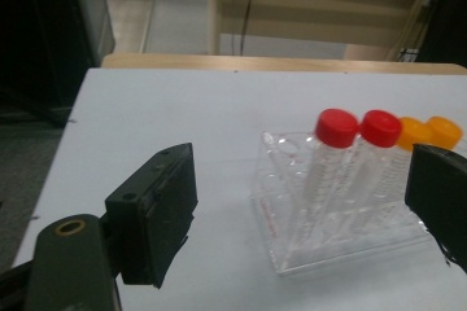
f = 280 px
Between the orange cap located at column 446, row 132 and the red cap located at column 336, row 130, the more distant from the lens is the orange cap.
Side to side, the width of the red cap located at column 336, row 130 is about 2 cm.
